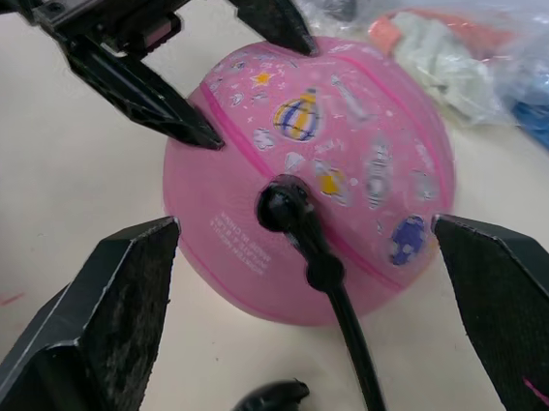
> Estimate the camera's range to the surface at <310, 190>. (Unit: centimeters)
16.9 centimeters
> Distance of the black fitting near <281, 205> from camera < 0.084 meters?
No
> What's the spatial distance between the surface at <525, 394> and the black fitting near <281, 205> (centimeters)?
8.6 centimeters
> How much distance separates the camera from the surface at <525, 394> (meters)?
0.068 meters
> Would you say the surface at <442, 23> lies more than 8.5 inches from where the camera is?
Yes
